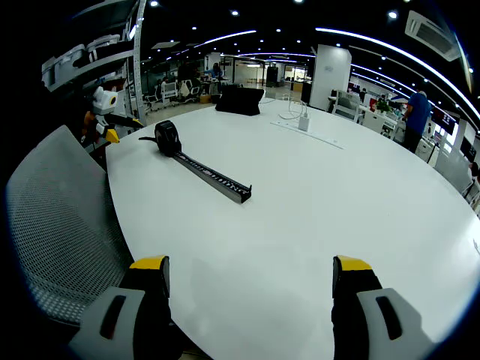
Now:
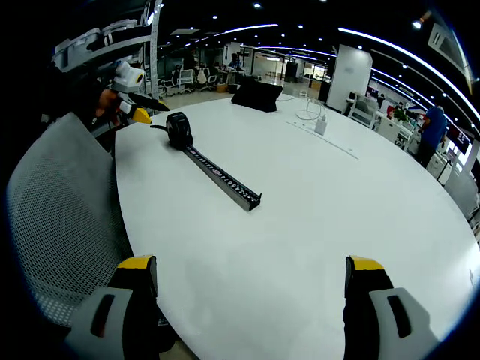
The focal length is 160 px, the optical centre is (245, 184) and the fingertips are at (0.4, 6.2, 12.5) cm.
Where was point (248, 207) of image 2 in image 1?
[240, 200]
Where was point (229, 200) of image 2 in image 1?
[221, 196]
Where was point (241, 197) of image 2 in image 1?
[232, 191]
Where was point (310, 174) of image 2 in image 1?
[297, 166]
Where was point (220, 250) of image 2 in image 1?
[218, 249]
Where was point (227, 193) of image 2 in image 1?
[218, 190]
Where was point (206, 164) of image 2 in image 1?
[196, 166]
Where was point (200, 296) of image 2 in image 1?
[202, 299]
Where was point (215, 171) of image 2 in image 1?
[205, 171]
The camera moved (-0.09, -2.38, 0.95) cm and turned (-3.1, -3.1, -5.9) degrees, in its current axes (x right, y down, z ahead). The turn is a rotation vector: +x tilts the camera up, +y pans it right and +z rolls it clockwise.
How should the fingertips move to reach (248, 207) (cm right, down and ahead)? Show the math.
Match in image 1: (240, 200)
Lens distortion: small
With the camera's turn undone = (240, 200) rotated by (3.1, 3.1, 5.9) degrees = (247, 191)
Shift in y = 191 - 207 = -16 px
Pixels from centre = 191 - 184 = 7 px
Depth = (focal length * move down - pixels from centre * move ahead) / shift = (160 * (-2.38) - 7 * 0.95) / (-16) = (-380.8 - 6.65) / (-16) = -387.45 / (-16) = 24.2 cm
Right of the camera = (x - centre x) * depth / focal length = (248 - 245) * 24.2 / 160 = 0.5 cm
Down from the camera = (y - centre y) * depth / focal length = (207 - 184) * 24.2 / 160 = 3.5 cm
From the fingertips = (right, down, depth) - fingertips = (0.5, 3.5, 24.2) - (0.4, 6.2, 12.5) = (0.1, -2.7, 11.7) cm
Between the fingers? no
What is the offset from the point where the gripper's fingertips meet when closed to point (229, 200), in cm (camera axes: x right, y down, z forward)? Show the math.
Match in image 1: (221, 196)
Lens distortion: small
With the camera's turn undone = (221, 196) rotated by (3.1, 3.1, 5.9) degrees = (229, 185)
Shift in y = 185 - 200 = -15 px
Pixels from centre = 185 - 184 = 1 px
Depth = (focal length * move down - pixels from centre * move ahead) / shift = (160 * (-2.38) - 1 * 0.95) / (-15) = (-380.8 - 0.95) / (-15) = -381.75 / (-15) = 25.4 cm
Right of the camera = (x - centre x) * depth / focal length = (229 - 245) * 25.4 / 160 = -2.5 cm
Down from the camera = (y - centre y) * depth / focal length = (200 - 184) * 25.4 / 160 = 2.5 cm
From the fingertips = (right, down, depth) - fingertips = (-2.5, 2.5, 25.4) - (0.4, 6.2, 12.5) = (-2.9, -3.7, 12.9) cm
Between the fingers? no
